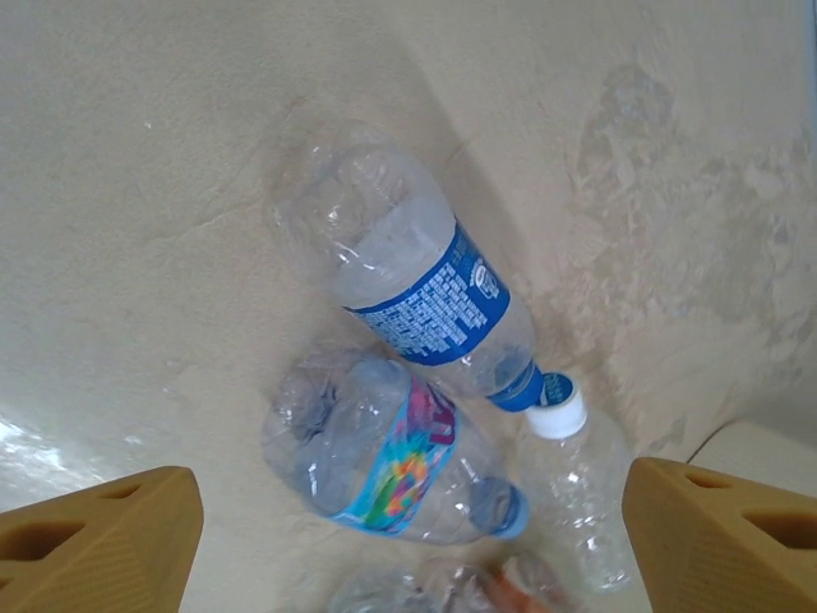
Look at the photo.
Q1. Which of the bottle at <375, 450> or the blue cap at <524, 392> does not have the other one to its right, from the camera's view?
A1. the blue cap

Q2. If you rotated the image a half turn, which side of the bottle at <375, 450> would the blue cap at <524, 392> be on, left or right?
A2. left

